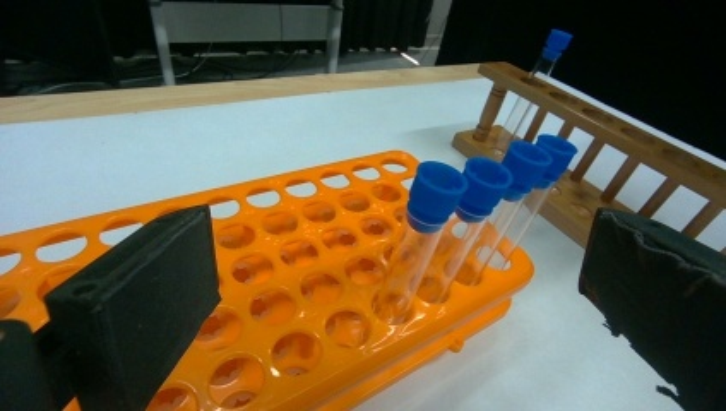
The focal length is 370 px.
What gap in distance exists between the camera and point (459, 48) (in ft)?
4.858

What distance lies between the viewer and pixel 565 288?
0.252 meters

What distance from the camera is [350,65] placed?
2229mm

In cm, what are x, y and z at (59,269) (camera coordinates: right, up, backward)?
(-12.4, -2.6, -15.0)

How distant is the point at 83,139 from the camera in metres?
0.296

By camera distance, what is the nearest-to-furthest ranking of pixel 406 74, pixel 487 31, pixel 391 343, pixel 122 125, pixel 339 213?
pixel 391 343 → pixel 339 213 → pixel 122 125 → pixel 406 74 → pixel 487 31

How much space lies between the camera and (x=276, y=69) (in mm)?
2029

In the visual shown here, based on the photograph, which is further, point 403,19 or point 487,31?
point 403,19

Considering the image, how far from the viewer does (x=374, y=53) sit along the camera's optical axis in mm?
2486

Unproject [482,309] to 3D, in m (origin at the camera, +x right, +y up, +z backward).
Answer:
(0.056, -0.049, -0.176)

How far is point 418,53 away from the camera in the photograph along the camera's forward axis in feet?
8.568

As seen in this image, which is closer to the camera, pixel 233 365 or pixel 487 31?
pixel 233 365

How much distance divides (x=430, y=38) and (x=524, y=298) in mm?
2763

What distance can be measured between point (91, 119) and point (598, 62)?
4.007 ft

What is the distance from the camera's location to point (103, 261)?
0.063 m

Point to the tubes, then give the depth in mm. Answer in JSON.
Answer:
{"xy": [437, 192], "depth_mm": 110}

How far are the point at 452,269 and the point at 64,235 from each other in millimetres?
171

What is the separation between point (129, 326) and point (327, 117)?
34.7 centimetres
